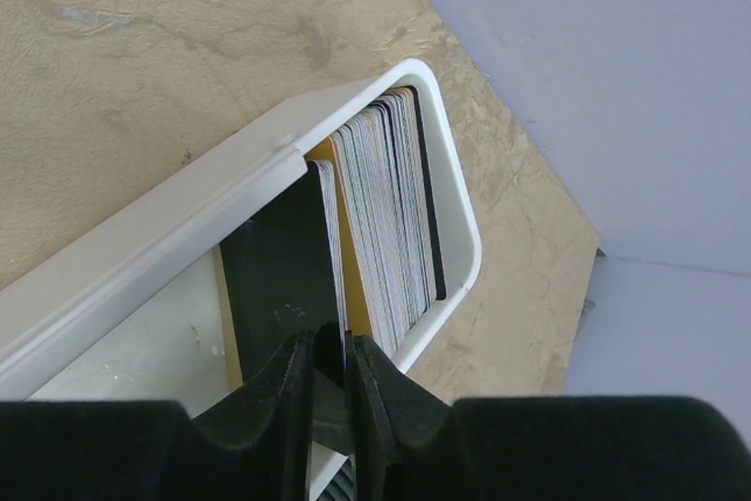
Looking at the image, is the white rectangular plastic tray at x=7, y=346 situated on the gripper's left or right?
a) right
b) left
=> b
How far away from the viewer does the white rectangular plastic tray sit?
a) 0.6 inches
b) 4.1 inches
c) 1.1 inches
d) 2.2 inches
=> b
